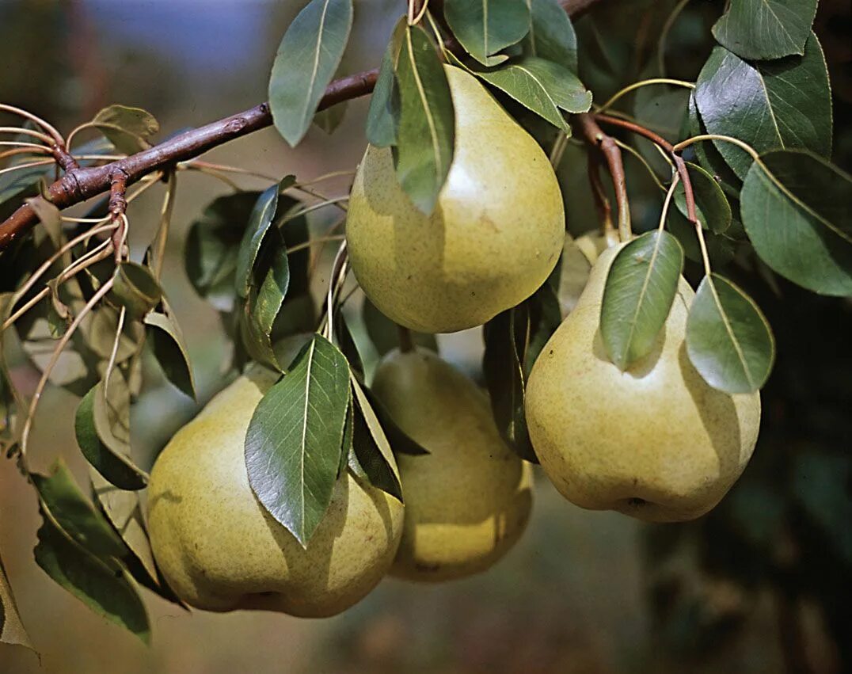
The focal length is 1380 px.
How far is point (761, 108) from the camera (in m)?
0.455
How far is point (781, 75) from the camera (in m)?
0.458
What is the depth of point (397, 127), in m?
0.398
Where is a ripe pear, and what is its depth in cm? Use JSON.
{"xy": [636, 417], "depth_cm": 41.1}
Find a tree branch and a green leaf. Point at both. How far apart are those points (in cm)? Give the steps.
Tree branch: at (613, 165), depth ~ 46.9 cm
Green leaf: at (300, 439), depth ~ 43.5 cm
Difference across the image ~ 13.7 cm
Depth difference = 46.9 - 43.5 = 3.4 cm
Straight-line distance = sqrt(difference across the image**2 + depth difference**2) = sqrt(13.7**2 + 3.4**2) = 14.1 cm
